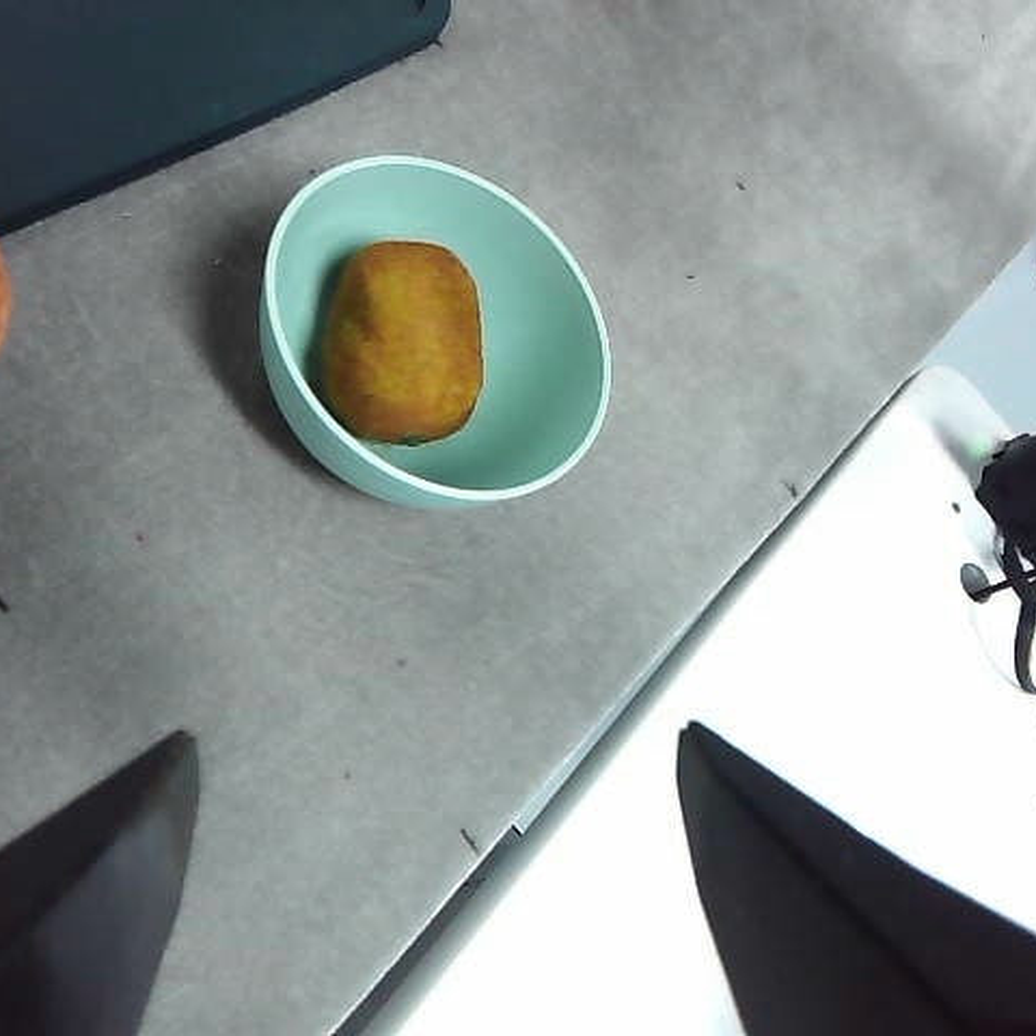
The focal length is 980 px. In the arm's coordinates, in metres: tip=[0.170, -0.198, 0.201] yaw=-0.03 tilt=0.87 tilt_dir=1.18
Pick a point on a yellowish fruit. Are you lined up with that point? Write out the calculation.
Yellowish fruit: pixel (404, 342)
Where the gripper would land, going straight down: (194, 883)
Gap right in the picture ≈ 0.041 m
Gap up in the picture ≈ 0.159 m
Picture right, in the arm's axes = (cos(yaw), sin(yaw)) = (cos(-0.03), sin(-0.03)) = (1.000, -0.030)
Picture up, in the arm's axes = (-sin(yaw), cos(yaw)) = (0.030, 1.000)
Move = gap right × picture right + gap up × picture up = 0.041 × (1.000, -0.030) + 0.159 × (0.030, 1.000) = (0.046, 0.158) m
Target = tip + move = (0.170, -0.198) + (0.046, 0.158) = (0.216, -0.040) m
Length of the move = √(0.046² + 0.158²) = 0.165 m
Lined up (within 0.02 m)? 0.165 ≥ 0.02, so no
